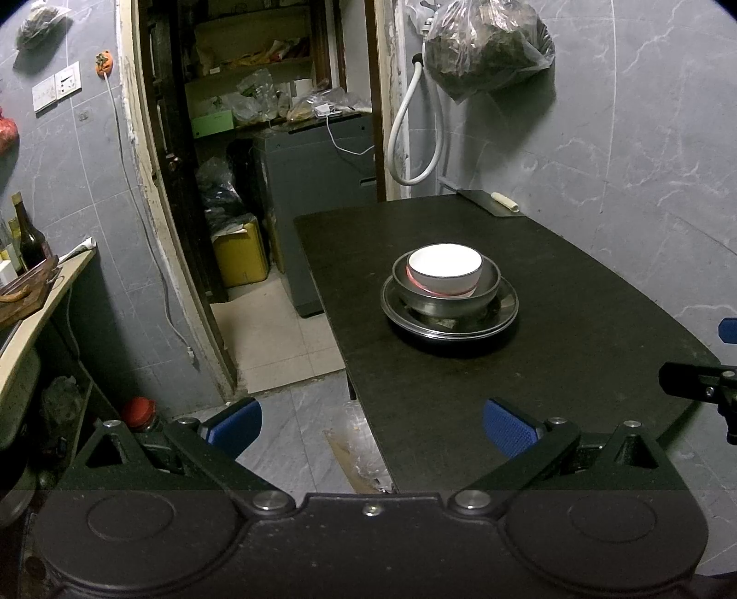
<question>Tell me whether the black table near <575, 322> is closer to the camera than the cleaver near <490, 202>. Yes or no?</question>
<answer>Yes</answer>
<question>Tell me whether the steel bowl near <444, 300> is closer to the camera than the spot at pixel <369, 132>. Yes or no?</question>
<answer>Yes</answer>
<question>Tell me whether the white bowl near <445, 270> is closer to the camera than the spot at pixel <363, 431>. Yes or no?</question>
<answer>Yes</answer>
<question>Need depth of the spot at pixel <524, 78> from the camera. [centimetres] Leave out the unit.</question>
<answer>50.3</answer>
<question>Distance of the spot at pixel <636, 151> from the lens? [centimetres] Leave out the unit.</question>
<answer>37.2</answer>
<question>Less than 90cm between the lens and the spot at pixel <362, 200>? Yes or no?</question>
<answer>No</answer>
